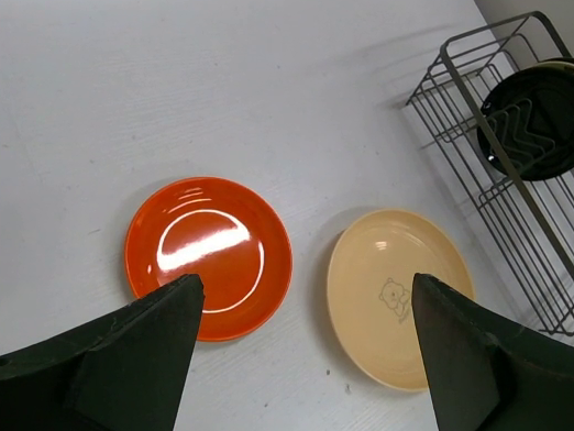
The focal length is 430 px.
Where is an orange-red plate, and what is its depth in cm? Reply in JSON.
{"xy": [203, 227], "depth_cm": 40.5}
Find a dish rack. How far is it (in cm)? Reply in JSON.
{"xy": [567, 267], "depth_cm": 47.6}
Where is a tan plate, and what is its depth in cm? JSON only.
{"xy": [389, 245], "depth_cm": 49.7}
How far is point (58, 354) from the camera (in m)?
0.08
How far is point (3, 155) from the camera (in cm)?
35.1
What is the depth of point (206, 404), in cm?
36.6
